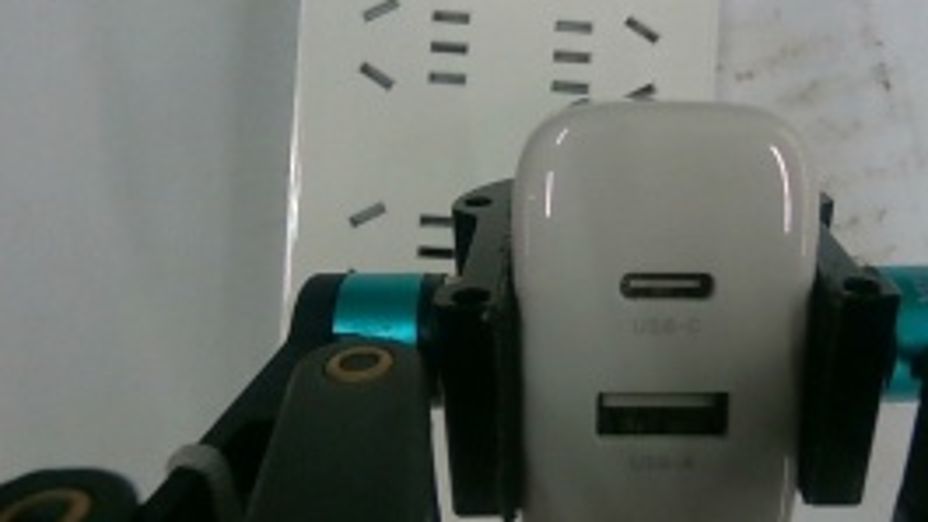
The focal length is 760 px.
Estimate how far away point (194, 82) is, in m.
0.181
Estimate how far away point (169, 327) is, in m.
0.180
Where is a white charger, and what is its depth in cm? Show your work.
Pixel: (663, 215)
Opposite edges: (523, 341), (803, 341)
Size in pixels = 803 - 523 = 280 px
Real size ≈ 3.4 cm
Depth = focal length × real size / size in pixels = 760 × 3.4 / 280 = 9.2 cm
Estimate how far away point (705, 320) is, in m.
0.091
